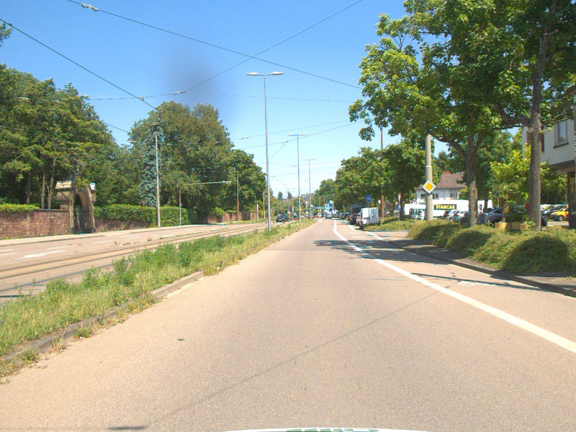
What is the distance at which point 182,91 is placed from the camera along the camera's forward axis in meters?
21.2

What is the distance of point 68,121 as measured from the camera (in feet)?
156

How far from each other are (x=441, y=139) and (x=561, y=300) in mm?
15942

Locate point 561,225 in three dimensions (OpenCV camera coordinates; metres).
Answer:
(7.02, 0.22, 14.77)

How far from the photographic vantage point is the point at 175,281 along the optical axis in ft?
39.5

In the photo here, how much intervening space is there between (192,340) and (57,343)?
1529mm

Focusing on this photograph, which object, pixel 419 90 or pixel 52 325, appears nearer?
pixel 52 325

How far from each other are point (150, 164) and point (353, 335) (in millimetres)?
70961

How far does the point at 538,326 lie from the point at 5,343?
21.6 feet

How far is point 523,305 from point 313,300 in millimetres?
3518

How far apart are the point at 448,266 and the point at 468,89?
5345mm

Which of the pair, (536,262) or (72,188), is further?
(72,188)

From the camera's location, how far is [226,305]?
31.9ft

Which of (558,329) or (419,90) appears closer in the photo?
(558,329)

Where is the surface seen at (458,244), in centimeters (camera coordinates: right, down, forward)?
(622, 101, 2112)

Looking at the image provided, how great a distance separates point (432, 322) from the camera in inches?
324

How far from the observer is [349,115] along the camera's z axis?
87.7ft

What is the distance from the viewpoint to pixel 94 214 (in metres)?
52.2

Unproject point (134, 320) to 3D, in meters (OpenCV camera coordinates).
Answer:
(-2.23, 1.45, 8.53)

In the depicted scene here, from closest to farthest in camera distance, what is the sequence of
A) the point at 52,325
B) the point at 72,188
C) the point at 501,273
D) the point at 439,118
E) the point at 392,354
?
the point at 392,354
the point at 52,325
the point at 501,273
the point at 439,118
the point at 72,188

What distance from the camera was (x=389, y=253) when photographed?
2098cm

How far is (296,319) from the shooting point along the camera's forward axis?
842 cm

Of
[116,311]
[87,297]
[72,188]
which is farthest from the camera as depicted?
[72,188]
